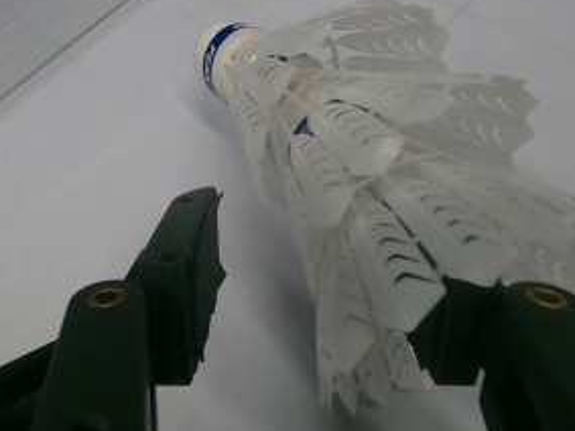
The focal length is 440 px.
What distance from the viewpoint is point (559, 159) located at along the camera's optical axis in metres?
0.136

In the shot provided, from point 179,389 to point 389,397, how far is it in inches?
2.18

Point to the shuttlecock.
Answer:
(364, 173)

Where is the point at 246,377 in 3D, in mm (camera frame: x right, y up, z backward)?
(-11, -44, -119)

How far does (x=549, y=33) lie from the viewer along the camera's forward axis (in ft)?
0.520

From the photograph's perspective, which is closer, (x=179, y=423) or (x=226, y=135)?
(x=179, y=423)

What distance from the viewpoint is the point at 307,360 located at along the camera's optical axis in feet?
0.392

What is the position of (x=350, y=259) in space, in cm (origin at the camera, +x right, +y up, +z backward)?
(1.2, -0.8, -8.4)

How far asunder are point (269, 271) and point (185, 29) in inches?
4.48

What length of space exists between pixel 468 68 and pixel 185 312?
0.440 feet

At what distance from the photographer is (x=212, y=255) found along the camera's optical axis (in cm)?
8.9

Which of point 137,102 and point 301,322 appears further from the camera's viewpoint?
point 137,102

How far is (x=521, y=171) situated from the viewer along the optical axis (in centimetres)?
13.2

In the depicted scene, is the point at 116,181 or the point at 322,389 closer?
the point at 322,389

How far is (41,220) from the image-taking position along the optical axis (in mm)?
149

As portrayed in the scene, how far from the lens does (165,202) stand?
0.146 metres

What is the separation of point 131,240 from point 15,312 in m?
0.042

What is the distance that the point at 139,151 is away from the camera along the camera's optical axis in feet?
0.514
